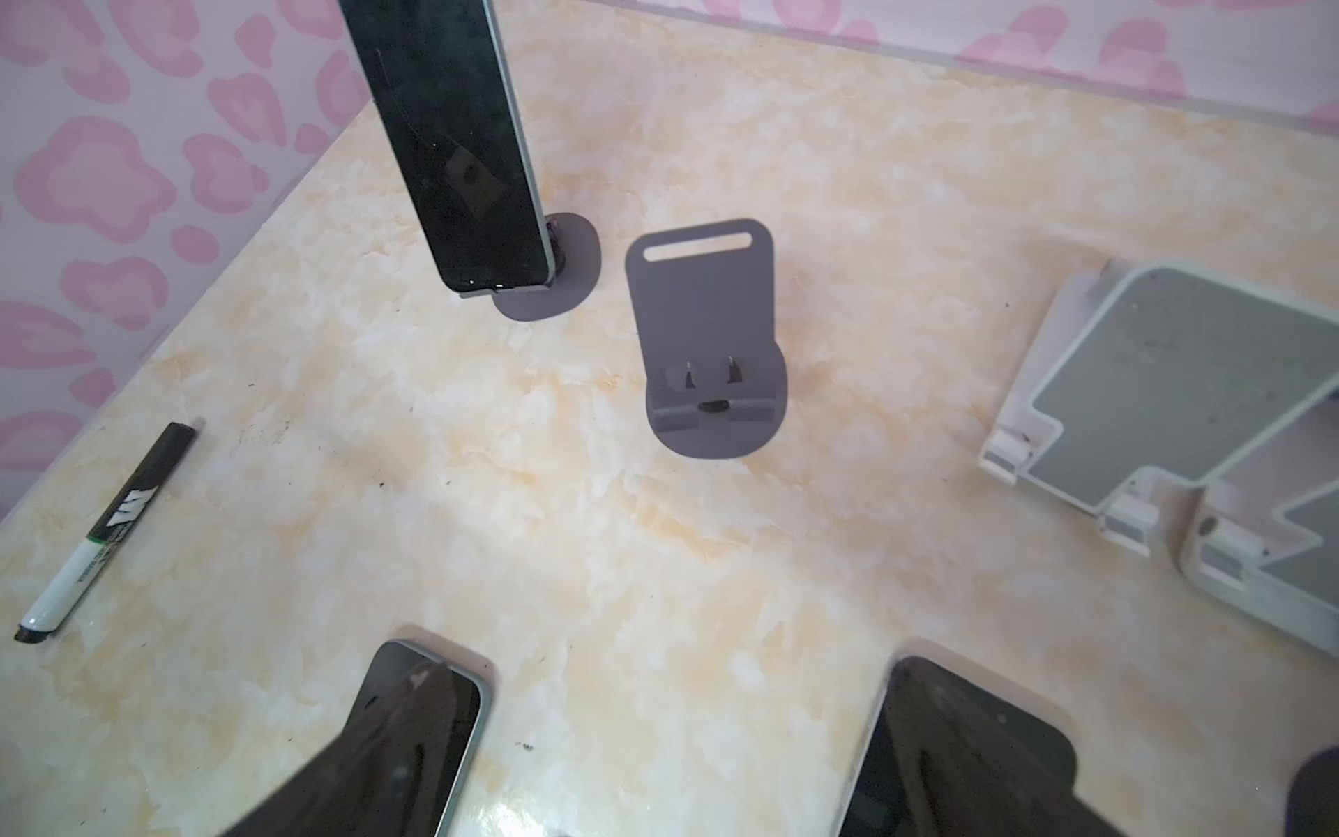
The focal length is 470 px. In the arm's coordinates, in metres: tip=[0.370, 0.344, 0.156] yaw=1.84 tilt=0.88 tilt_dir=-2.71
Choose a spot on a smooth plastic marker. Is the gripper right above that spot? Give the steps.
Smooth plastic marker: at (109, 529)
Spot straight below the gripper: (724, 657)
Gap right in the picture ≈ -0.402 m
Gap up in the picture ≈ 0.065 m
Picture right, in the arm's axes = (cos(yaw), sin(yaw)) = (cos(1.84), sin(1.84)) = (-0.266, 0.964)
Picture up, in the arm's axes = (-sin(yaw), cos(yaw)) = (-0.964, -0.266)
Move = gap right * picture right + gap up * picture up = -0.402 * (-0.266, 0.964) + 0.065 * (-0.964, -0.266) = (0.044, -0.405) m
Goal = tip + move = (0.370, 0.344) + (0.044, -0.405) = (0.414, -0.061) m
Distance to move = sqrt(0.044^2 + (-0.405)^2) = 0.407 m
Lined up (within 0.02 m)? 0.407 >= 0.02, so no
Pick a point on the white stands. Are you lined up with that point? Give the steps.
White stands: at (1130, 406)
Spot straight below the gripper: (724, 657)
Gap right in the picture ≈ 0.166 m
Gap up in the picture ≈ 0.087 m
Picture right, in the arm's axes = (cos(yaw), sin(yaw)) = (cos(1.84), sin(1.84)) = (-0.266, 0.964)
Picture up, in the arm's axes = (-sin(yaw), cos(yaw)) = (-0.964, -0.266)
Move = gap right * picture right + gap up * picture up = 0.166 * (-0.266, 0.964) + 0.087 * (-0.964, -0.266) = (-0.128, 0.137) m
Goal = tip + move = (0.370, 0.344) + (-0.128, 0.137) = (0.242, 0.481) m
Distance to move = sqrt((-0.128)^2 + 0.137^2) = 0.187 m
Lined up (within 0.02 m)? 0.187 >= 0.02, so no
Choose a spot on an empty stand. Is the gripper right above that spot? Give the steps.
Empty stand: at (706, 326)
Spot straight below the gripper: (724, 657)
Gap right in the picture ≈ 0.004 m
Gap up in the picture ≈ 0.121 m
Picture right, in the arm's axes = (cos(yaw), sin(yaw)) = (cos(1.84), sin(1.84)) = (-0.266, 0.964)
Picture up, in the arm's axes = (-sin(yaw), cos(yaw)) = (-0.964, -0.266)
Move = gap right * picture right + gap up * picture up = 0.004 * (-0.266, 0.964) + 0.121 * (-0.964, -0.266) = (-0.118, -0.028) m
Goal = tip + move = (0.370, 0.344) + (-0.118, -0.028) = (0.252, 0.316) m
Distance to move = sqrt((-0.118)^2 + (-0.028)^2) = 0.121 m
Lined up (within 0.02 m)? 0.121 >= 0.02, so no
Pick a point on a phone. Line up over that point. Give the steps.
Phone: at (449, 130)
Spot straight below the gripper: (724, 657)
Gap right in the picture ≈ -0.119 m
Gap up in the picture ≈ 0.225 m
Picture right, in the arm's axes = (cos(yaw), sin(yaw)) = (cos(1.84), sin(1.84)) = (-0.266, 0.964)
Picture up, in the arm's axes = (-sin(yaw), cos(yaw)) = (-0.964, -0.266)
Move = gap right * picture right + gap up * picture up = -0.119 * (-0.266, 0.964) + 0.225 * (-0.964, -0.266) = (-0.185, -0.175) m
Goal = tip + move = (0.370, 0.344) + (-0.185, -0.175) = (0.185, 0.169) m
Distance to move = sqrt((-0.185)^2 + (-0.175)^2) = 0.255 m
Lined up to begin with (within 0.02 m)? 0.255 >= 0.02, so no
